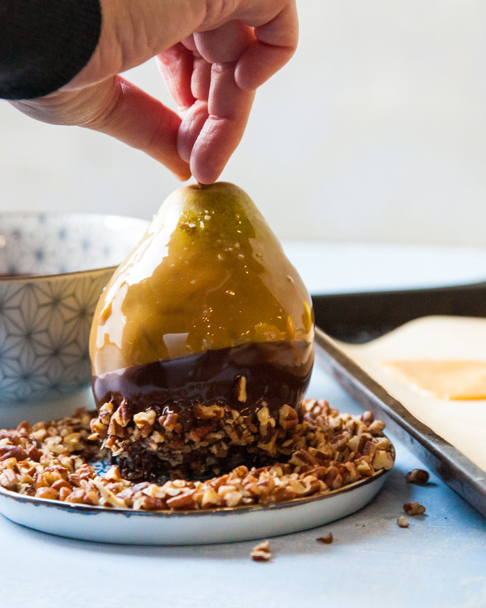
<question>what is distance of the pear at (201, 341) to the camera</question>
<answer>34.6 cm</answer>
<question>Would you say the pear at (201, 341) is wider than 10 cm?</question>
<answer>no</answer>
